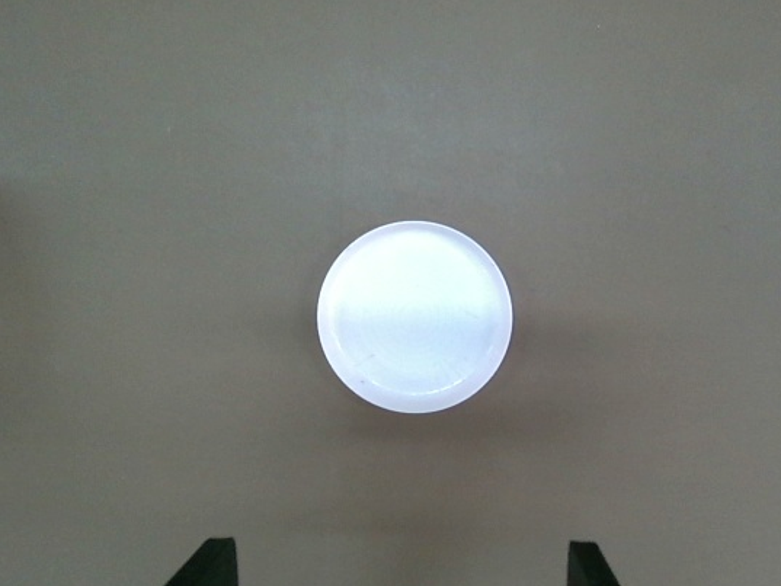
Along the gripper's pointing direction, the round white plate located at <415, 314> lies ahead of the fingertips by 38.6 cm.
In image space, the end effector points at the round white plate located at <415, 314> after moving up.
